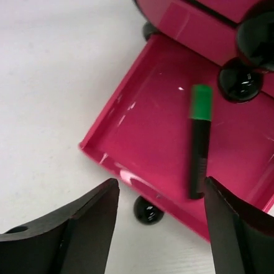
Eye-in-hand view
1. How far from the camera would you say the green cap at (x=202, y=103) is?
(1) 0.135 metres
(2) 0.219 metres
(2) 0.219 metres
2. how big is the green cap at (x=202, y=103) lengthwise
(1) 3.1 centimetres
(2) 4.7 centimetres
(1) 3.1 centimetres
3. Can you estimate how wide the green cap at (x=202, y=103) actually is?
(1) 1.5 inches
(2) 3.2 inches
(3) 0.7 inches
(3) 0.7 inches
